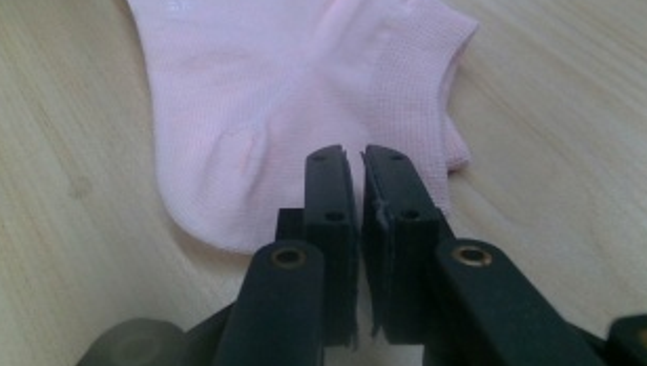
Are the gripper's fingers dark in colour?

Yes

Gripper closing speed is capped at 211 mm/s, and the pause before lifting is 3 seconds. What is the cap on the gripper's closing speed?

211 mm/s

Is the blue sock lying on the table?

The sock on the table is pink, not blue.

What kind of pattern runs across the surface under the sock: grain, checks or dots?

Grain

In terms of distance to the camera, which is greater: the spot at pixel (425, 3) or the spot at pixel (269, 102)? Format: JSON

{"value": "spot at pixel (425, 3)"}

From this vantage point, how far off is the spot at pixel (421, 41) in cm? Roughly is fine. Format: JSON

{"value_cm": 13}

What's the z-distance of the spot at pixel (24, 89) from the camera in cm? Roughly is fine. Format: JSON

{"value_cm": 13}

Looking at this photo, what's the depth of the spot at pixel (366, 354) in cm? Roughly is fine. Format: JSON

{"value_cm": 10}

